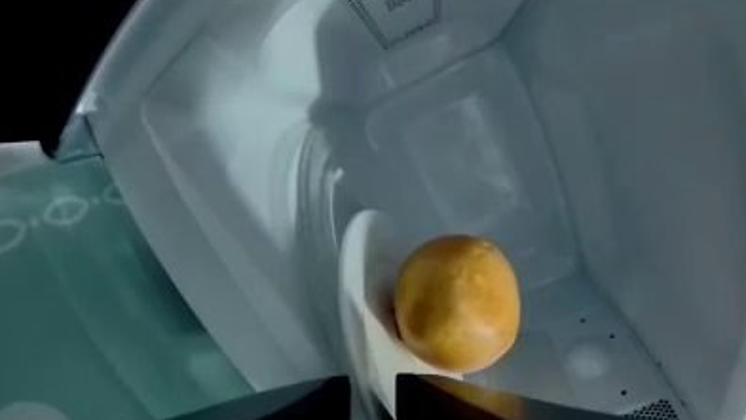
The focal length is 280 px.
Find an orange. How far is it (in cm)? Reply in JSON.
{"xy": [458, 289], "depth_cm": 10.6}
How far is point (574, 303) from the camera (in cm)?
27.5
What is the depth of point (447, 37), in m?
0.225
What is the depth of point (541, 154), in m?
0.288
